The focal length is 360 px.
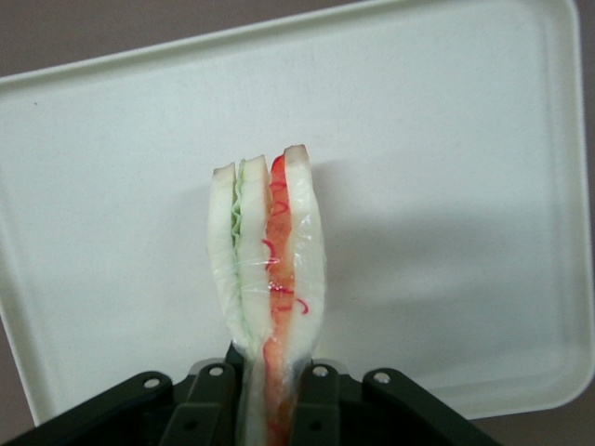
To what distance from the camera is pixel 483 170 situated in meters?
0.222

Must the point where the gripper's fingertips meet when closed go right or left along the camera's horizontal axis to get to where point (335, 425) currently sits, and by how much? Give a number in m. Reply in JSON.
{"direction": "right", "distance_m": 0.021}

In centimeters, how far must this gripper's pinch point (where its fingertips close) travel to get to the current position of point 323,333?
8.5

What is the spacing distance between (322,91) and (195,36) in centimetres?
8.4

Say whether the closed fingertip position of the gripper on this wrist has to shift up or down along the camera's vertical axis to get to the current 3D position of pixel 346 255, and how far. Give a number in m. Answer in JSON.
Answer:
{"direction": "up", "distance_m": 0.035}

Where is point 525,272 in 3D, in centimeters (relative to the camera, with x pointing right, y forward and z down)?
(14.5, 23.0, 2.9)

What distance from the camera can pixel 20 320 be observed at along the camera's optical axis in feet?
0.820

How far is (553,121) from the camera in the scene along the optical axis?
0.707 feet

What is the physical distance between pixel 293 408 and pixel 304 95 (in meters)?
0.180

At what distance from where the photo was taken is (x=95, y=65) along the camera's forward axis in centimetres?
22.4

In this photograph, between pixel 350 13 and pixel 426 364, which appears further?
pixel 426 364

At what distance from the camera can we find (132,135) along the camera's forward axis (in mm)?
228

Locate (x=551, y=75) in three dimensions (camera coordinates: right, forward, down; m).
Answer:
(0.149, 0.212, -0.090)

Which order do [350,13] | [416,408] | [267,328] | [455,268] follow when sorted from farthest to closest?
[455,268], [350,13], [267,328], [416,408]

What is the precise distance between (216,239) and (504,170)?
18.0 cm

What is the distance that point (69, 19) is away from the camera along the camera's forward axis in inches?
8.71

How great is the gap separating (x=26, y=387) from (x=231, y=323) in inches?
8.57

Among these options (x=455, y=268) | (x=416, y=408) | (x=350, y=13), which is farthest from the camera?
(x=455, y=268)

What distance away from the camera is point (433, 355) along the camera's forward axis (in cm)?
24.1

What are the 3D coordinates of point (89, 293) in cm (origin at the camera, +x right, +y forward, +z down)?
(-14.4, 24.5, 4.5)

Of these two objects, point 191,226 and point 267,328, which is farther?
point 191,226

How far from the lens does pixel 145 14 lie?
21.9cm

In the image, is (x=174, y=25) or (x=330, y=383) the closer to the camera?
(x=330, y=383)

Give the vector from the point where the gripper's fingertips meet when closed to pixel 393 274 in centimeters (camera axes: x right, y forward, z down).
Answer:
(7.3, 7.0, -2.2)

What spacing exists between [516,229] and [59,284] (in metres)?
0.304

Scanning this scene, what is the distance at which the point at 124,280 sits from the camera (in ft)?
0.797

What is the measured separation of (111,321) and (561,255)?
0.986 ft
